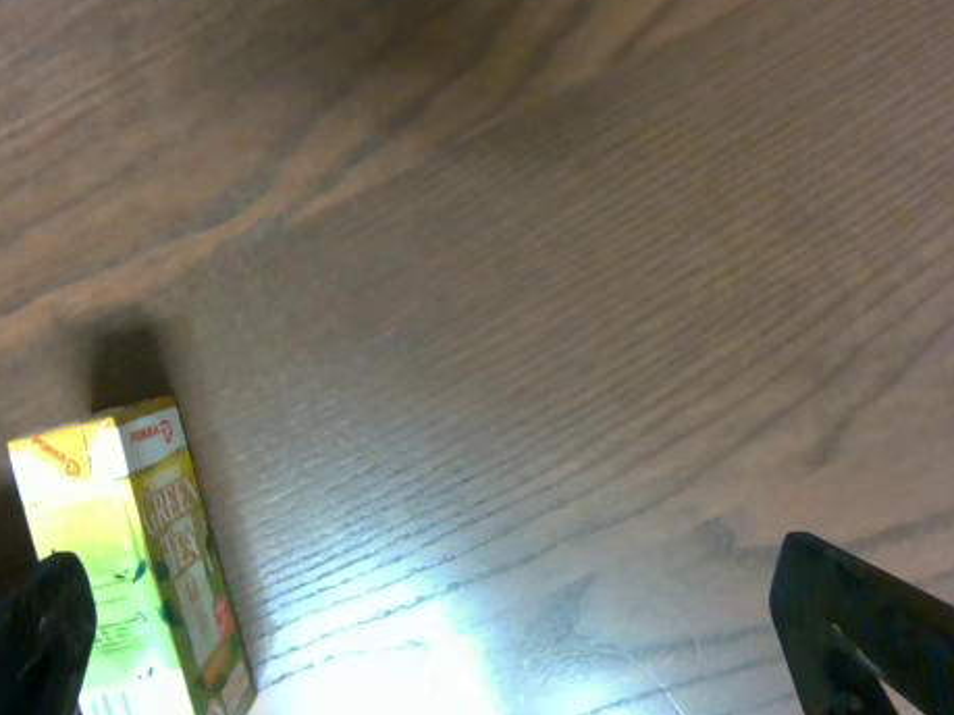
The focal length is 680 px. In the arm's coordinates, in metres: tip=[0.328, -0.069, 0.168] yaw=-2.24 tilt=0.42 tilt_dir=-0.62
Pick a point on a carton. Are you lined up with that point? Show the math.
Carton: pixel (102, 470)
Where the gripper would land: (430, 439)
Error right in the image ≈ -0.107 m
Error up in the image ≈ -0.005 m
Image right, in the arm's axes = (cos(yaw), sin(yaw)) = (cos(-2.24), sin(-2.24)) = (-0.620, -0.784)
Image up, in the arm's axes = (-sin(yaw), cos(yaw)) = (0.784, -0.620)
Move = error right × image right + error up × image up = -0.107 × (-0.620, -0.784) + (-0.005) × (0.784, -0.620) = (0.062, 0.087) m
Target = tip + move = (0.328, -0.069) + (0.062, 0.087) = (0.390, 0.018) m
Length of the move = √(0.062² + 0.087²) = 0.107 m
Lined up (within 0.02 m)? 0.107 ≥ 0.02, so no
